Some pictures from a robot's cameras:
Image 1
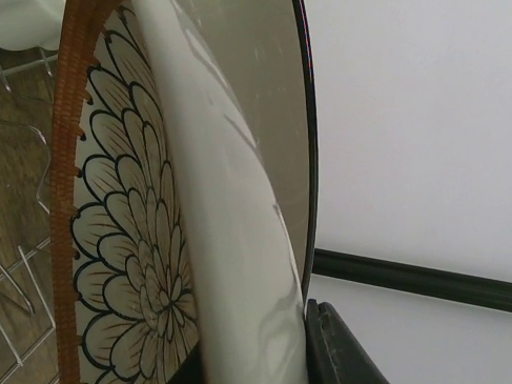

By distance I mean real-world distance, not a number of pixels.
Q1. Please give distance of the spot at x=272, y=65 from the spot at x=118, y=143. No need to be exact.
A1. Roughly 8 centimeters.

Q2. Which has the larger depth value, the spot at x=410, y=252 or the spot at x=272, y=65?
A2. My answer is the spot at x=410, y=252.

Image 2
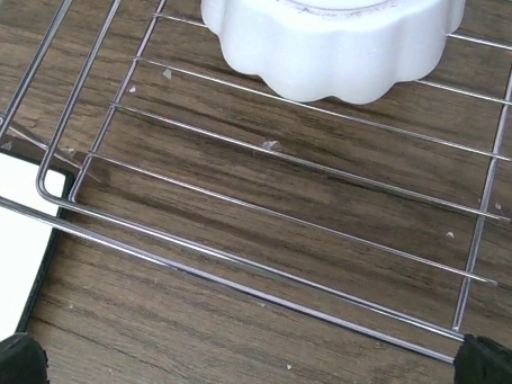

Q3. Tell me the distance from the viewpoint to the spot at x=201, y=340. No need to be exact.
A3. 22 centimeters or so.

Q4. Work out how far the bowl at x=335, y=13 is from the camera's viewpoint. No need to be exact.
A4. It's roughly 19 centimeters from the lens.

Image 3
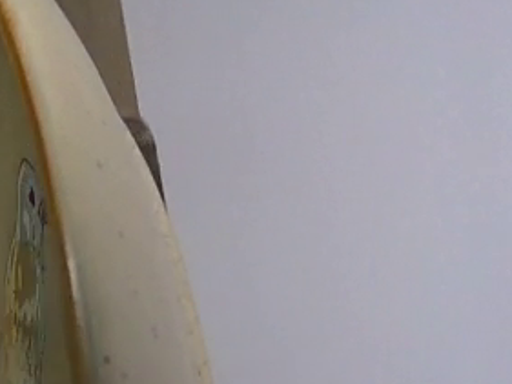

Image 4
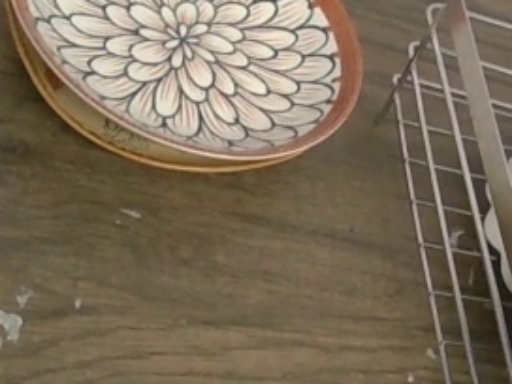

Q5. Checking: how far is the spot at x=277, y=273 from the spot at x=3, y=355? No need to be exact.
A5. 15 centimeters

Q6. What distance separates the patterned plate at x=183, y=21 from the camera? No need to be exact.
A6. About 44 centimeters.

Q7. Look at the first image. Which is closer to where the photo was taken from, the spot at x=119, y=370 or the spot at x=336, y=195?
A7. It's the spot at x=119, y=370.

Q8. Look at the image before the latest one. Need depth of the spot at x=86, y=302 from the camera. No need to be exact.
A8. About 7 centimeters.

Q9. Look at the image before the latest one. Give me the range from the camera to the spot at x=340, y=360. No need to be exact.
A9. Close to 58 centimeters.

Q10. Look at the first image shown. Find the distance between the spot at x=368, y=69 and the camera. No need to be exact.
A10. It's roughly 49 centimeters from the lens.

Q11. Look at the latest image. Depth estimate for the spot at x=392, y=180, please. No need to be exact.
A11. It's about 47 centimeters away.

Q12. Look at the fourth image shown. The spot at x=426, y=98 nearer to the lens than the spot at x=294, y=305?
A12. no

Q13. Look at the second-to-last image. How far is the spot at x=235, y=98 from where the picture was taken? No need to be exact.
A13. Roughly 61 centimeters.

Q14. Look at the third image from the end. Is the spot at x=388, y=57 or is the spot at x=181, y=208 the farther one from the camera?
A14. Farther: the spot at x=181, y=208

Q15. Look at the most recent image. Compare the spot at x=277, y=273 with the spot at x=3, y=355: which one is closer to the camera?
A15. Closer: the spot at x=3, y=355

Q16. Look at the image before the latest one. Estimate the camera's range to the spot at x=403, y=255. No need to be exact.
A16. 56 centimeters.

